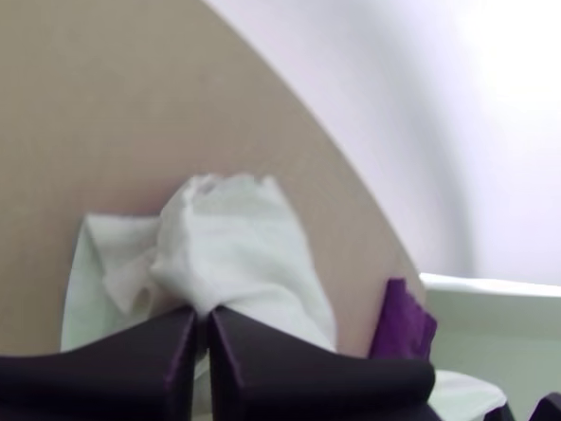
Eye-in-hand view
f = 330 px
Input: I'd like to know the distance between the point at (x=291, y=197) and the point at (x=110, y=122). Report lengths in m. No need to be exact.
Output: 0.20m.
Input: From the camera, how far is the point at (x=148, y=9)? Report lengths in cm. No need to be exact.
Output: 22cm.
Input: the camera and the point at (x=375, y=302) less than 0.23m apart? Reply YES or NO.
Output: NO.
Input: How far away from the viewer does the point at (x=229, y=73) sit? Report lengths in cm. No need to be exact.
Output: 29cm.
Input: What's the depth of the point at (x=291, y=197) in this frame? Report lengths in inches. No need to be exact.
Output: 14in.
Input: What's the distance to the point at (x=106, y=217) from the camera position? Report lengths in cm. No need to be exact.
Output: 19cm.
